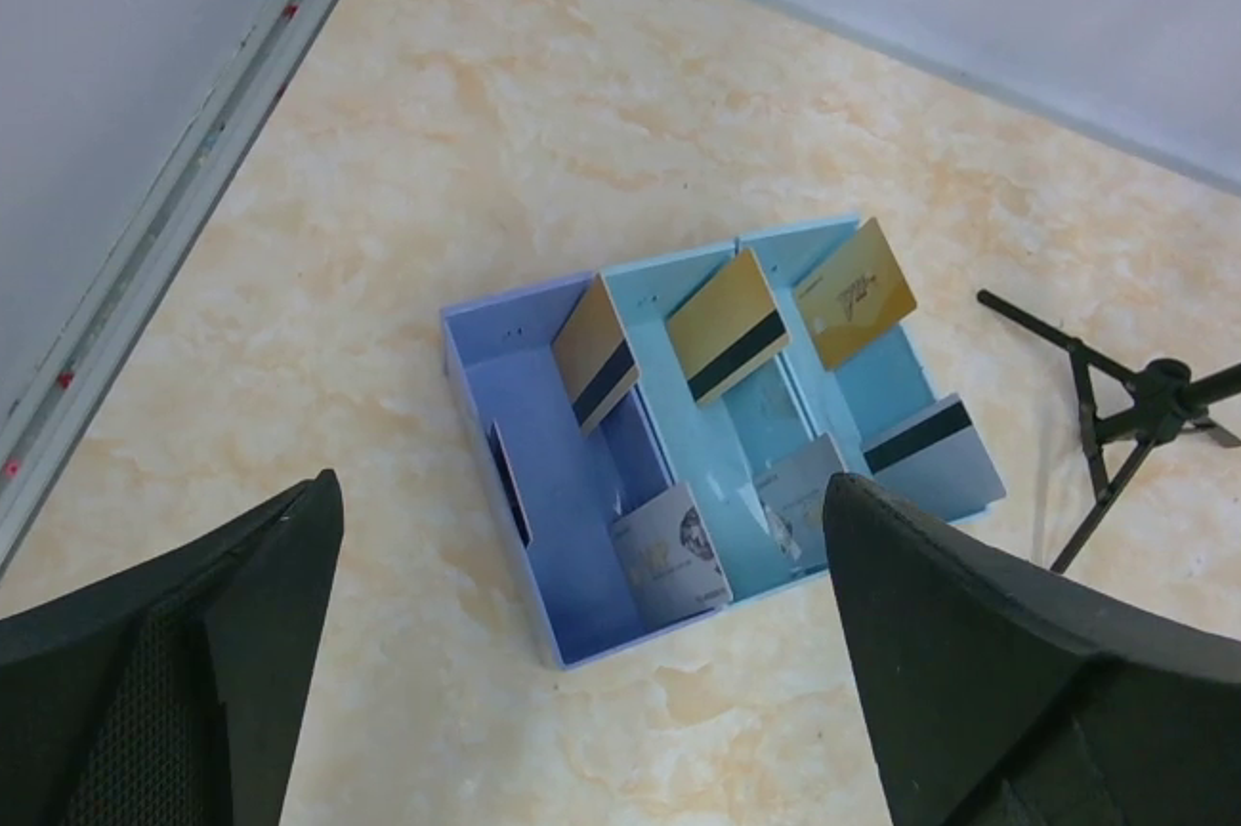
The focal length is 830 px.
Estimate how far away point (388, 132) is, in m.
0.492
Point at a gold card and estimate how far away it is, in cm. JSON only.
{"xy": [856, 300], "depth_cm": 44.5}
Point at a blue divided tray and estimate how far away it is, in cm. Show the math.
Position in the image: (587, 477)
Opposite edges: (649, 259), (761, 596)
Apparent size = √((761 - 649)² + (596 - 259)²) = 355 px
Actual size ≈ 18.4 cm
Depth = focal length · actual size / apparent size = 830 · 18.4 / 355 = 43.0 cm
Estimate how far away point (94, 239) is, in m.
0.433
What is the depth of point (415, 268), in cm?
46.4
